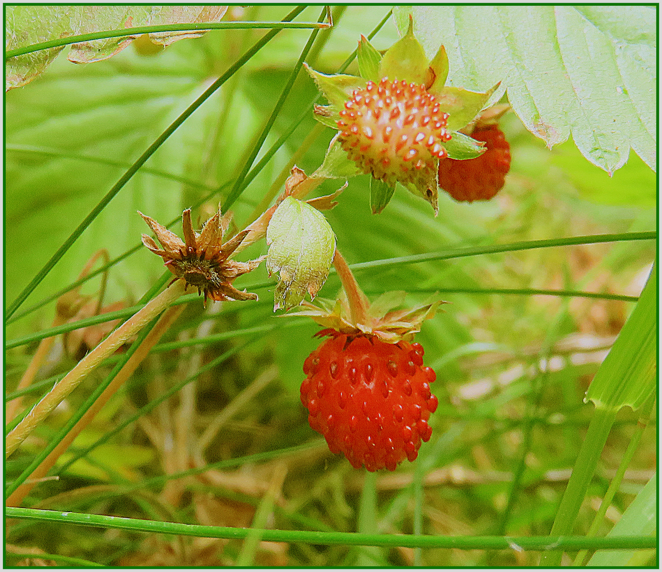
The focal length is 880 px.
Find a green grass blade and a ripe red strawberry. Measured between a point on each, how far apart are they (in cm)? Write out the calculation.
Green grass blade: at (343, 539), depth: about 7.7 cm
Ripe red strawberry: at (368, 398), depth: about 8.5 cm
Difference in the image plane: about 1.2 cm
Depth difference = 8.5 - 7.7 = 0.8 cm
Straight-line distance = sqrt(difference in the image plane^2 + depth difference^2) = sqrt(1.2^2 + 0.8^2) = 1.4 cm
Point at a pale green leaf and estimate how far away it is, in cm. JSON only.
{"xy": [558, 70], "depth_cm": 9.1}
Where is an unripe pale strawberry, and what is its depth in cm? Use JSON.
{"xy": [394, 132], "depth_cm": 7.7}
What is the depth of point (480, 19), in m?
0.091
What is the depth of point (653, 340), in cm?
8.5
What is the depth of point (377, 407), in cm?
8.5
